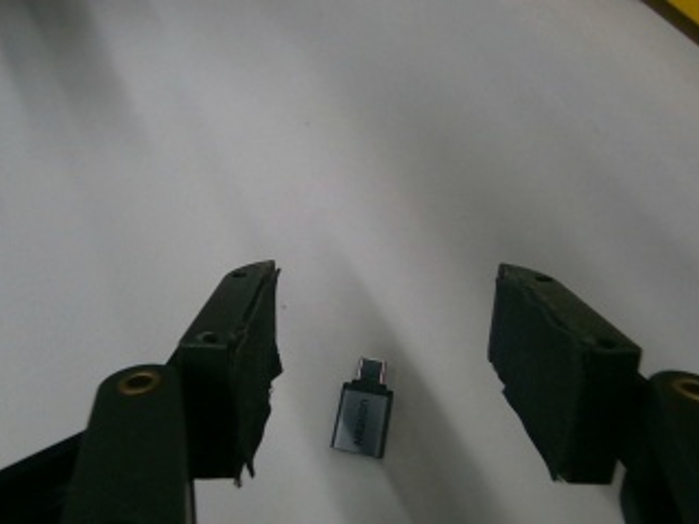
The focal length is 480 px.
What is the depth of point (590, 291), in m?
0.15
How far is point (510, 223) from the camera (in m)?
0.16
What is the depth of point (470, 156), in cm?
16.9
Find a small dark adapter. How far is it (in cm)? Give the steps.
Position in the image: (363, 420)
Edge pixels: (356, 453), (375, 361)
Size in the image = √((375 - 356)² + (453 - 361)²) = 94 px
Real size ≈ 2.6 cm
Depth = focal length × real size / size in the image = 480 × 2.6 / 94 = 13.3 cm
